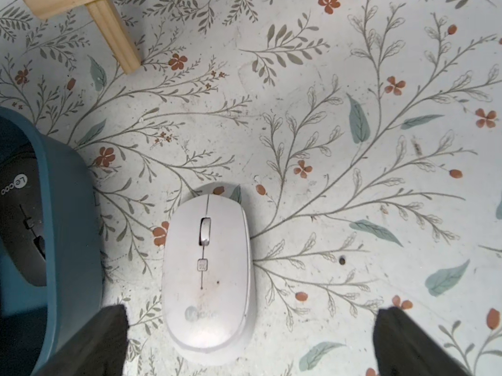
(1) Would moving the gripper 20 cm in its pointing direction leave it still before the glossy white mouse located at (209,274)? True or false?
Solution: False.
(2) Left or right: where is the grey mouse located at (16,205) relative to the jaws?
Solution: Left.
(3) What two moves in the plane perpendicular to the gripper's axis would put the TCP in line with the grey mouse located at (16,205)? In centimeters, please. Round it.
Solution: 16 cm left; 5 cm down.
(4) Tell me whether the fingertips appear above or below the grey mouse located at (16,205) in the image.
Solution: Below.
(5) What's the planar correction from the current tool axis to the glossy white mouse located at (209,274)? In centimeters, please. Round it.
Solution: 3 cm left; 7 cm down.
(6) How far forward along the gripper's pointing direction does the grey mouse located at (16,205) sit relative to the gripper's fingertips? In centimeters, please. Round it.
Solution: 11 cm.
